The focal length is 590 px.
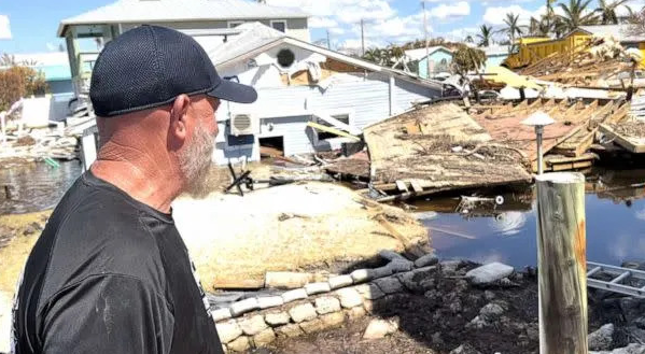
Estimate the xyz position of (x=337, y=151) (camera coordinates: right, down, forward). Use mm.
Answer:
(568, -972, 22284)

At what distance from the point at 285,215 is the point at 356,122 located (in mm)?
11356

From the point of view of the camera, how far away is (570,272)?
416 cm

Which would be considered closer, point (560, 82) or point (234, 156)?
point (234, 156)

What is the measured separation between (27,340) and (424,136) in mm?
18772

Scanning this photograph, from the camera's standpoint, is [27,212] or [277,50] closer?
[27,212]

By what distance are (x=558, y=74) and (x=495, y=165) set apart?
15.4m

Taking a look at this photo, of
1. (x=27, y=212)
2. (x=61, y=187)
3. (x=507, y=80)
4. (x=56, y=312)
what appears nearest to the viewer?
(x=56, y=312)

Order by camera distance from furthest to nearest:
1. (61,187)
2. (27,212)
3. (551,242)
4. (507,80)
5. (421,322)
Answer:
(507,80) → (61,187) → (27,212) → (421,322) → (551,242)

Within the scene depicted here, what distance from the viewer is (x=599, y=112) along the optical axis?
66.4ft

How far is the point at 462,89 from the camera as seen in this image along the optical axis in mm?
26833

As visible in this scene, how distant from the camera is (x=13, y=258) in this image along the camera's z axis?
1057 centimetres

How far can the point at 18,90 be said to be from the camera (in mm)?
40574

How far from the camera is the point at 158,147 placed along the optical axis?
157 centimetres

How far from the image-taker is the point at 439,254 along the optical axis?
11161 millimetres

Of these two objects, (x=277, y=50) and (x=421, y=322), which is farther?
(x=277, y=50)

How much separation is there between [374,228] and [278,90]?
1123cm

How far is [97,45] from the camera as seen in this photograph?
3054cm

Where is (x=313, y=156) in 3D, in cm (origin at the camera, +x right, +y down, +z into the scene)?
(-32, -76, 2197)

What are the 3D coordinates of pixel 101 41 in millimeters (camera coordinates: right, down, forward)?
(-11481, -7057, 30772)

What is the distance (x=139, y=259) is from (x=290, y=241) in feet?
31.8

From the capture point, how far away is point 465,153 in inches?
708

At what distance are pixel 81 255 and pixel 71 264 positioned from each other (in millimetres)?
27
